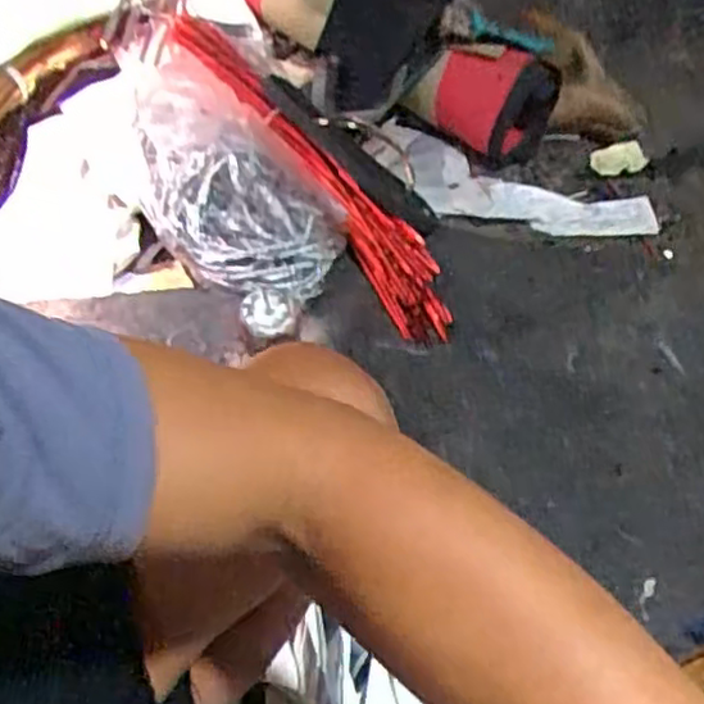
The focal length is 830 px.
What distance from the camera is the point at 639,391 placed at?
898 millimetres

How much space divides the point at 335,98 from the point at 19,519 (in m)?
0.980

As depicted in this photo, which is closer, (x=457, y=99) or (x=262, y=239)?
(x=262, y=239)

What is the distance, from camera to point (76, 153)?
38.62 inches

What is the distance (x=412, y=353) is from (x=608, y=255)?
11.63 inches

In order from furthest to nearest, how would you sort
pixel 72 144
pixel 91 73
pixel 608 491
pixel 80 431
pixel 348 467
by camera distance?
pixel 91 73 → pixel 72 144 → pixel 608 491 → pixel 348 467 → pixel 80 431

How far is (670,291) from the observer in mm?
951

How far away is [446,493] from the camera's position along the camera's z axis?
11.39 inches

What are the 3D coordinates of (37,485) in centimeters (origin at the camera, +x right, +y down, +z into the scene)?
(-9.3, 3.9, 24.4)

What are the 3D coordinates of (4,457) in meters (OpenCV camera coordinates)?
(-0.100, 0.030, 0.238)

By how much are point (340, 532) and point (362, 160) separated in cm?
82.2

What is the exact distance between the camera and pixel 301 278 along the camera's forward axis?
0.911 m

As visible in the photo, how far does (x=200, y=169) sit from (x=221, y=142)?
60 mm

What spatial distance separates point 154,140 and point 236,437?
29.20 inches

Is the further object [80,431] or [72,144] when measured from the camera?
[72,144]

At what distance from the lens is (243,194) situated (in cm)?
93.2

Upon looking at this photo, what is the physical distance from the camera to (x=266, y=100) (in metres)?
1.050

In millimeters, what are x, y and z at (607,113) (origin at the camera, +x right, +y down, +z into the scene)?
(335, -313, 1098)

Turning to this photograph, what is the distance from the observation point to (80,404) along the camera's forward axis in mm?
253

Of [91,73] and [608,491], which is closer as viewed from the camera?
[608,491]

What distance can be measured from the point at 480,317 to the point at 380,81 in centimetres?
34.8

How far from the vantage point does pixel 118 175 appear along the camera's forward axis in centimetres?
94.5

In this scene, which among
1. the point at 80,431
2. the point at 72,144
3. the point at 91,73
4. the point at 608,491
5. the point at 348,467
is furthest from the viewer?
the point at 91,73
